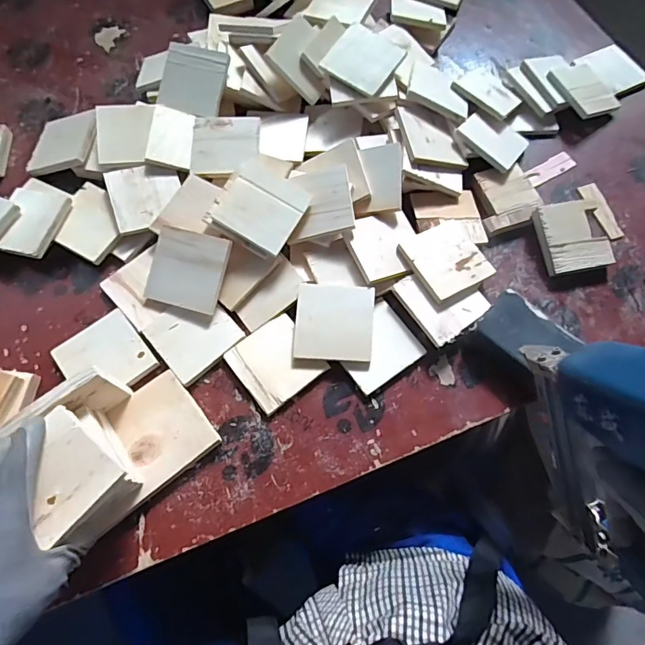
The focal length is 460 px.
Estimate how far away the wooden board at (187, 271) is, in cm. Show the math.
Opposite edges: (197, 232), (177, 307)
True size ≈ 9.2 cm
Size in the image = √((197 - 177)² + (307 - 232)²) = 78 px
Depth = focal length × true size / size in the image = 460 × 9.2 / 78 = 54.3 cm
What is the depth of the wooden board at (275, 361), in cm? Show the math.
Opposite edges: (232, 370), (293, 321)
True size ≈ 9.2 cm
Size in the image = √((293 - 232)² + (370 - 321)²) = 78 px
Depth = focal length × true size / size in the image = 460 × 9.2 / 78 = 54.3 cm
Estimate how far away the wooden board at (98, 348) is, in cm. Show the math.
Opposite edges: (64, 378), (136, 331)
True size ≈ 9.9 cm
Size in the image = √((136 - 64)² + (378 - 331)²) = 86 px
Depth = focal length × true size / size in the image = 460 × 9.9 / 86 = 53.0 cm
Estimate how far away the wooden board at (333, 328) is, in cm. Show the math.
Opposite edges: (294, 323), (373, 323)
True size ≈ 9.1 cm
Size in the image = 373 - 294 = 79 px
Depth = focal length × true size / size in the image = 460 × 9.1 / 79 = 53.0 cm
